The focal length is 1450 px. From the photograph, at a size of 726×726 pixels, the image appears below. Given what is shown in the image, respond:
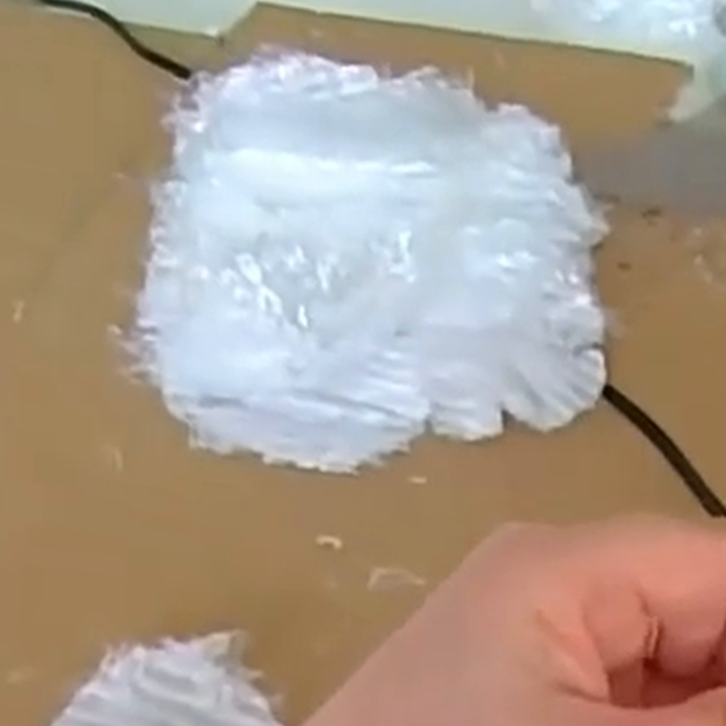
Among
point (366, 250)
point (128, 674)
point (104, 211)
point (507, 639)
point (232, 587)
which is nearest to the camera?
point (507, 639)

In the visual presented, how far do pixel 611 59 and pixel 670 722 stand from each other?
0.545 m

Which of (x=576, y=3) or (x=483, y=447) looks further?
(x=576, y=3)

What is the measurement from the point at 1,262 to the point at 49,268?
0.020 meters

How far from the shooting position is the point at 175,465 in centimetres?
49.7

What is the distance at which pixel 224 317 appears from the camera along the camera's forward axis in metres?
0.511

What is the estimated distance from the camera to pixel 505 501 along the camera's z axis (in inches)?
19.04

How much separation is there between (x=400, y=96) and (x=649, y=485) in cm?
19.1

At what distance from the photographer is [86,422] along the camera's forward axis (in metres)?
0.517

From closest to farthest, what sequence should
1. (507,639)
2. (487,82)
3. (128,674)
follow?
(507,639) → (128,674) → (487,82)

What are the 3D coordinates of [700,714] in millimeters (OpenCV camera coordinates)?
(59, 62, 250)

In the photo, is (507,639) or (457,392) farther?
(457,392)

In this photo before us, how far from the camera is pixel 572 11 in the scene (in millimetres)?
776

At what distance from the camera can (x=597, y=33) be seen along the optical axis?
0.765 meters

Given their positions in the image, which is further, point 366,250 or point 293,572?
point 366,250

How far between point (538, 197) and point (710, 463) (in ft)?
0.388

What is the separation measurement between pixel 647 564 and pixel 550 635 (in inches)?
0.87

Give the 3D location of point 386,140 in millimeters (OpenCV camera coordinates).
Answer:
(9, -82, 545)

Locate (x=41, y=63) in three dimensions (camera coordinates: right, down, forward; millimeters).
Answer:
(-152, -142, 720)

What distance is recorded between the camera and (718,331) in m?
0.563

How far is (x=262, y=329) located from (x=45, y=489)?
0.292ft

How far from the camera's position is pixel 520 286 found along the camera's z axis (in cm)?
52.4

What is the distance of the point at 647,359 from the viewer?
551mm
